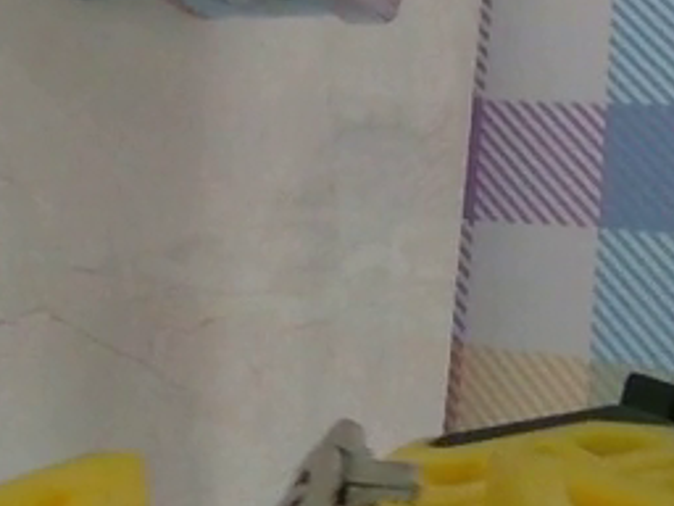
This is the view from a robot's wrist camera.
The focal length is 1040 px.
Looking through the camera, the spot at [327, 83] is about 0.482 meters away.
Seen from the camera, the spot at [61, 285] lies at a depth of 0.322 meters.
The distance between the lens and the spot at [293, 246] is 0.465 meters.
Taking the spot at [140, 67] as the reference, the spot at [501, 133] is farther away by 0.406 meters.
The camera's distance to the spot at [351, 465] comes out to 0.126 meters.
The estimated depth of the spot at [67, 491] from the camera is 0.084 meters.
From the spot at [140, 67] to the spot at [67, 491] it is 0.278 meters.
